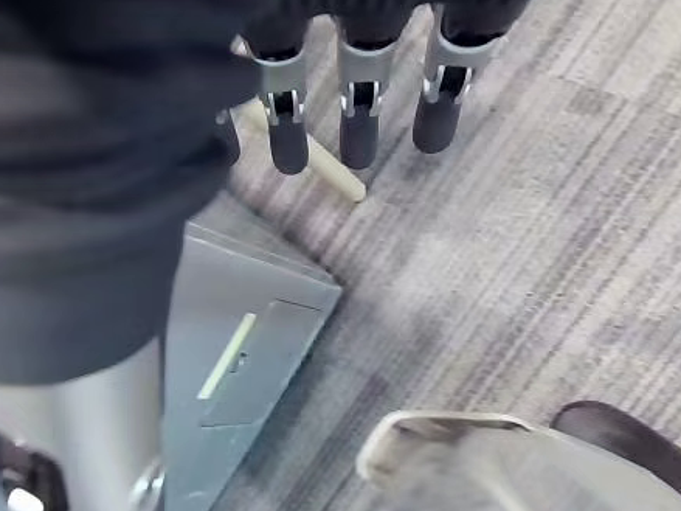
Operator: Can you tell how far the spot at pixel <89, 440> is from the camera?
Robot: 65 millimetres
Operator: Of the spot at pixel <228, 261> and the spot at pixel <484, 81>, which has the smaller depth?
Robot: the spot at pixel <228, 261>
Operator: From the camera, how far is the spot at pixel <365, 90>?
Robot: 159 millimetres
Operator: Guess how far the spot at pixel <318, 243> is from the lens.
Robot: 580 millimetres
Operator: How far off is the spot at pixel <109, 367> from whoever took this picture?
Robot: 63 millimetres
Operator: Compute the norm of the vector from the spot at pixel <318, 243> to the spot at pixel <89, 440>.
Robot: 517 millimetres
Operator: What's the z-distance of the spot at pixel <151, 306> from the camera?
Robot: 64 millimetres
